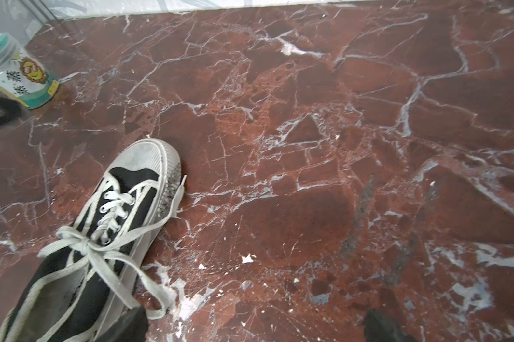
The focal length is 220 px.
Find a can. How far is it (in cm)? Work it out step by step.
Pixel: (0, 61)
Edge pixels: (0, 89), (29, 53)
Span in the image = √((29 - 0)² + (89 - 53)²) = 46 px
Real span ≈ 7.7 cm
Depth = focal length × real span / span in the image = 220 × 7.7 / 46 = 36.8 cm
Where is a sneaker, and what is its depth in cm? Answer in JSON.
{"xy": [65, 318], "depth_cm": 17.9}
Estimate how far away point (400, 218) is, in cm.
21.0
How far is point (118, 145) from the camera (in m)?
0.335
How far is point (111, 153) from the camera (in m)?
0.332
